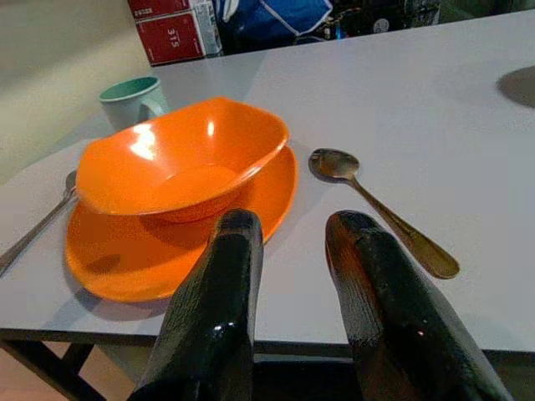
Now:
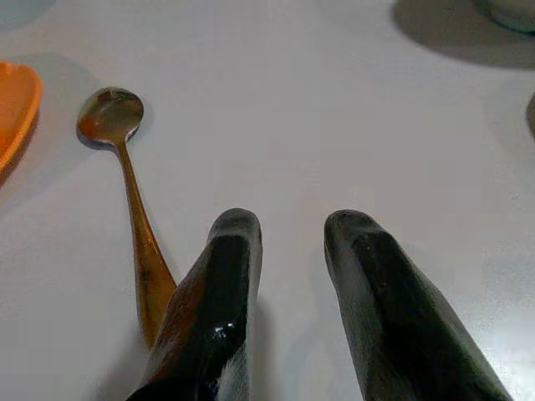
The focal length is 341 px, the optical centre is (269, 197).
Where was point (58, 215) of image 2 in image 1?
hidden
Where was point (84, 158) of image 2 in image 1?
[330, 188]
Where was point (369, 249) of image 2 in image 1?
on the gripper
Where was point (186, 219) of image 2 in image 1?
[419, 214]
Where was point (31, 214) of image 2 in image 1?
[316, 218]
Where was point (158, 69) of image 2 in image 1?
[346, 137]
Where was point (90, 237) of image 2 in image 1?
hidden
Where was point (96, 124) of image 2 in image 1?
[328, 169]
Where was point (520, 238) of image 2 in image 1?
out of view
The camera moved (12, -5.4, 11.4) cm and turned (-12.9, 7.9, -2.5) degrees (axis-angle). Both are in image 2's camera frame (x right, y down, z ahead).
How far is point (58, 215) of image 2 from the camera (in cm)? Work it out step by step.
In image 1: hidden, so can't triangulate
Depth by eye ≈ 16.8 cm
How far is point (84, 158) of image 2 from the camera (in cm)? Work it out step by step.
In image 1: (330, 188)
Lens distortion: small
Corrected for the turn = (330, 188) rotated by (12.9, -7.9, 2.5) degrees = (285, 112)
Disparity in x = 285 - 84 = 201 px
Pixels from centre = 285 - 269 = 16 px
Depth = (focal length * move right - pixels from centre * move ahead) / disparity = (341 * 12 - 16 * 11.4) / 201 = (4092 - 182.4) / 201 = 3909.6 / 201 = 19.5 cm
